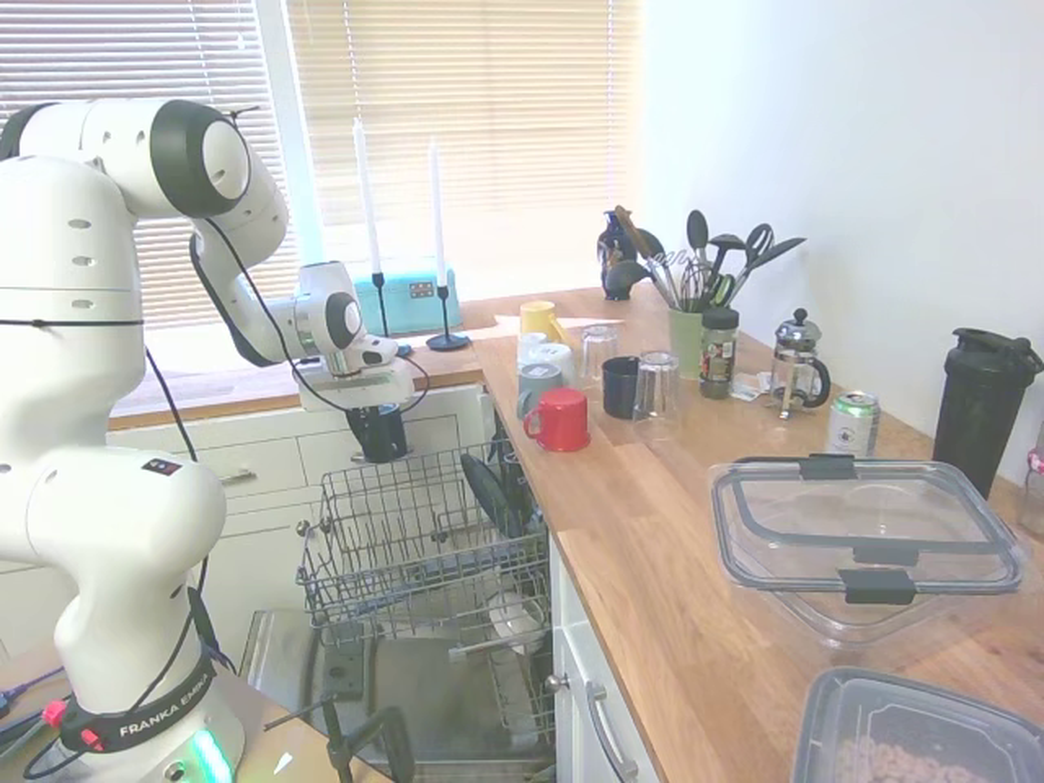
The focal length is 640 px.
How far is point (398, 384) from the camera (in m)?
1.08
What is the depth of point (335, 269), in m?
1.01
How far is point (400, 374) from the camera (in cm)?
108.1
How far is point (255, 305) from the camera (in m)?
0.95
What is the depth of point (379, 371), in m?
1.08
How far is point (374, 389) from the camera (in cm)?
109.9
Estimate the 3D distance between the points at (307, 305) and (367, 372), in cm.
17.9
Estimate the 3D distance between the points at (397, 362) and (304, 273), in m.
0.21
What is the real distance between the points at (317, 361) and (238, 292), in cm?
23.9
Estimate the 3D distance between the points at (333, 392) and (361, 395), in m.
0.05
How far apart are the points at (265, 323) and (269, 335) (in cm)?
1.8
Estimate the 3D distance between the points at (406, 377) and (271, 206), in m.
0.41
